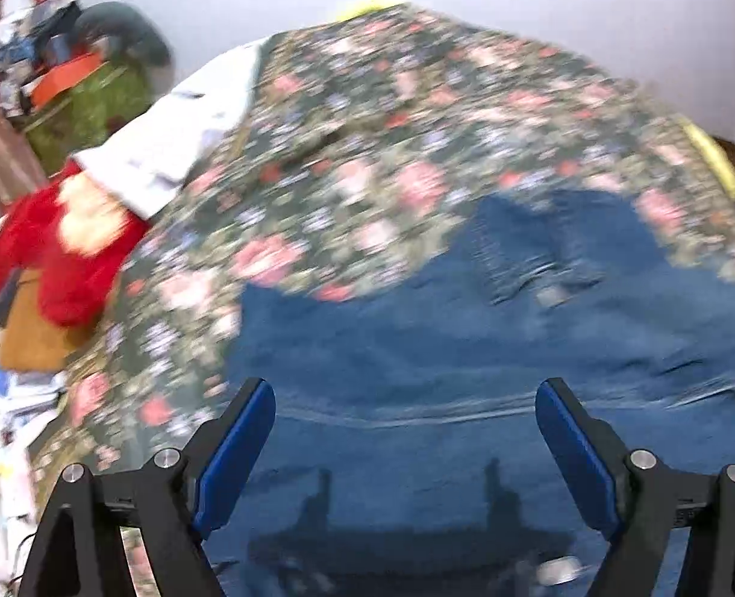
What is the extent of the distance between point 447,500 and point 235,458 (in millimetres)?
165

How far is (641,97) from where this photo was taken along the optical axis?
0.44 meters

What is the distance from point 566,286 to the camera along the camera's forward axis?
0.26m

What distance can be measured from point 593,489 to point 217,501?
89 mm

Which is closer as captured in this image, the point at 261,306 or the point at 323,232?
the point at 261,306

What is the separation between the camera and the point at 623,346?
21.9 cm

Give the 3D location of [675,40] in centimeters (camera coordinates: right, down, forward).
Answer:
(136.1, -117.5, 90.2)

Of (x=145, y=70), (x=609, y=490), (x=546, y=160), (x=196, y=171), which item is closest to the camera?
(x=609, y=490)

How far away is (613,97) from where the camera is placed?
412 millimetres

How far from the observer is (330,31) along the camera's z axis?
1.871ft

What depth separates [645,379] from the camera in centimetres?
19.9

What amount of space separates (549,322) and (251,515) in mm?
254

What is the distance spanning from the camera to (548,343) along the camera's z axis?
24.3cm

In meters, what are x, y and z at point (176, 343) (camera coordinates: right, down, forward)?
(-0.155, 0.037, 0.270)

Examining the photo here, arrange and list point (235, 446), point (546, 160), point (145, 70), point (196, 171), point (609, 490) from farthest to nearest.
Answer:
point (145, 70) → point (196, 171) → point (546, 160) → point (235, 446) → point (609, 490)

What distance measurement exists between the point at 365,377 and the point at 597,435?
0.618 ft

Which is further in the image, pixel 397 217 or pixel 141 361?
pixel 397 217

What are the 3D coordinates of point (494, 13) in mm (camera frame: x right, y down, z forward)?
(458, -1098, 1043)

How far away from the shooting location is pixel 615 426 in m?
0.19

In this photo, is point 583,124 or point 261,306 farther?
point 583,124

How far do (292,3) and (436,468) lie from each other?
1.51 meters

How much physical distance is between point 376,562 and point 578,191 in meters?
0.32

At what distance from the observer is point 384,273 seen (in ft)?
1.10
